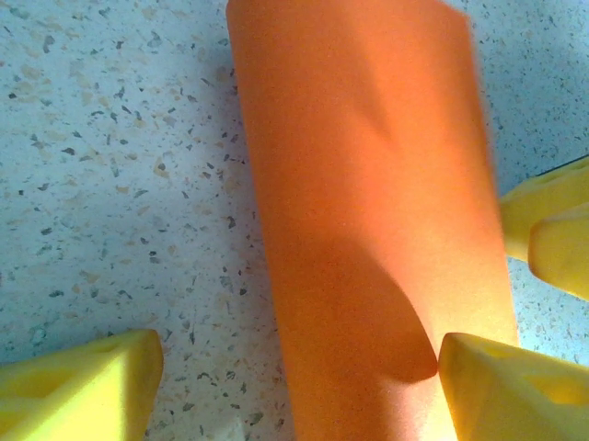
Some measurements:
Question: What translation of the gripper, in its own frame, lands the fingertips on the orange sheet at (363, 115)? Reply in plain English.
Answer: From the current fingertip position, the orange sheet is reached by moving 0.015 m to the right, 0.056 m up and 0.020 m forward.

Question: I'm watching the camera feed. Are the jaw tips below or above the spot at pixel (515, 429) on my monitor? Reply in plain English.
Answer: The jaw tips appear above the spot at pixel (515, 429) in the camera image.

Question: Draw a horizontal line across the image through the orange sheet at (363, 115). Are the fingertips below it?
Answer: Yes.

